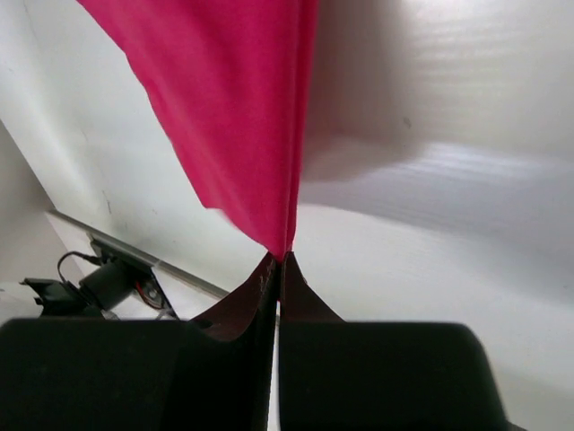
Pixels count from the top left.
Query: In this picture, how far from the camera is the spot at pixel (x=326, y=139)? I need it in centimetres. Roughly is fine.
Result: It's 19 cm away.
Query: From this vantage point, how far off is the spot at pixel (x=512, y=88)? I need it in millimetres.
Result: 130 mm, roughly.
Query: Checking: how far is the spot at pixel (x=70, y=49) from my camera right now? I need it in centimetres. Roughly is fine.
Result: Roughly 31 cm from the viewpoint.
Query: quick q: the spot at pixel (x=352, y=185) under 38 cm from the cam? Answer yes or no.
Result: Yes
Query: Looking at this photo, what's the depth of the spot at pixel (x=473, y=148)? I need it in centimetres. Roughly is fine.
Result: 15 cm from the camera.
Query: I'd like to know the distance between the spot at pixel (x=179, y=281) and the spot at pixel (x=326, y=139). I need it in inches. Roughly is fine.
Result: roughly 12 in
